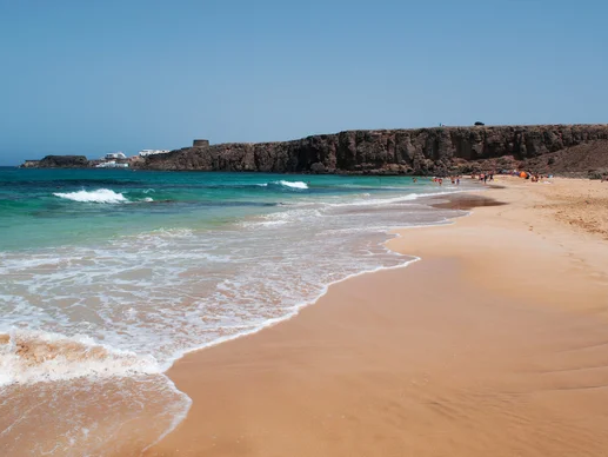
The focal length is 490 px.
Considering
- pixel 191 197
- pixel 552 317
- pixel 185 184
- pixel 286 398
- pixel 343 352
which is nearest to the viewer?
pixel 286 398

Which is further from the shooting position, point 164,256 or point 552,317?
point 164,256

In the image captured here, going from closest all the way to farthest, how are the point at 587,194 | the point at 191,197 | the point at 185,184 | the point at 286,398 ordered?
the point at 286,398, the point at 587,194, the point at 191,197, the point at 185,184

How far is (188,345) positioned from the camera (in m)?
4.42

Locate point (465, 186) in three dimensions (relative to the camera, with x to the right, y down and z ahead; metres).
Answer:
(13.66, -3.54, 41.20)

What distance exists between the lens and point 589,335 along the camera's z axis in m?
4.40

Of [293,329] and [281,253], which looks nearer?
[293,329]

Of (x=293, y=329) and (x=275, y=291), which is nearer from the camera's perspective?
(x=293, y=329)

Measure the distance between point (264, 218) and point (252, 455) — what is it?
14246 millimetres

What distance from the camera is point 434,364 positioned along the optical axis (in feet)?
12.6

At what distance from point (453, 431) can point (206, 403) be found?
161 cm

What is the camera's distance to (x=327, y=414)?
10.1ft

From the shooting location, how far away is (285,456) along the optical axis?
265 centimetres

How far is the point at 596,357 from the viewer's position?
386 centimetres

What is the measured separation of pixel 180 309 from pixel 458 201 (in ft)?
68.5

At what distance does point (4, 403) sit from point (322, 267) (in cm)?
516

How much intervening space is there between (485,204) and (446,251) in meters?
14.0

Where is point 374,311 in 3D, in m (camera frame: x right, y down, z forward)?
(0.79, 0.92, 5.42)

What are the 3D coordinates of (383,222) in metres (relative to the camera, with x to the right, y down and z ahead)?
(2.52, -0.20, 15.33)

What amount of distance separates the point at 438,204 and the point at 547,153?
59.4 m

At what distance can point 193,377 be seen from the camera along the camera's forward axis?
375cm

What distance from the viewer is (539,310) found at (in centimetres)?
528

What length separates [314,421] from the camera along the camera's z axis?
301cm
